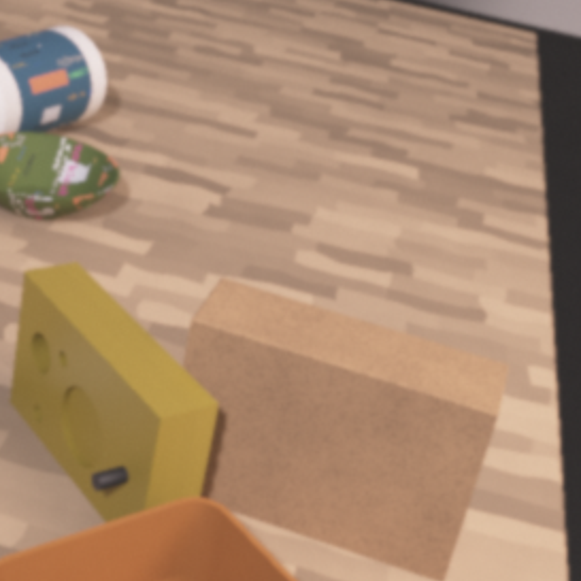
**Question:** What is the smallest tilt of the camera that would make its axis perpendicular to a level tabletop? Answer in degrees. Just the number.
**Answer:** 62

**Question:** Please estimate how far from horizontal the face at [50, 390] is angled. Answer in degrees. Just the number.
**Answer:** 90

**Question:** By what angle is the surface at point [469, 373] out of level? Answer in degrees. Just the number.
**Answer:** 0

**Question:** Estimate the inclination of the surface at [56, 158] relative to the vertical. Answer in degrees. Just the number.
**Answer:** 44

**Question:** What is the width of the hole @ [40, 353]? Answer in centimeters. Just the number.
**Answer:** 2

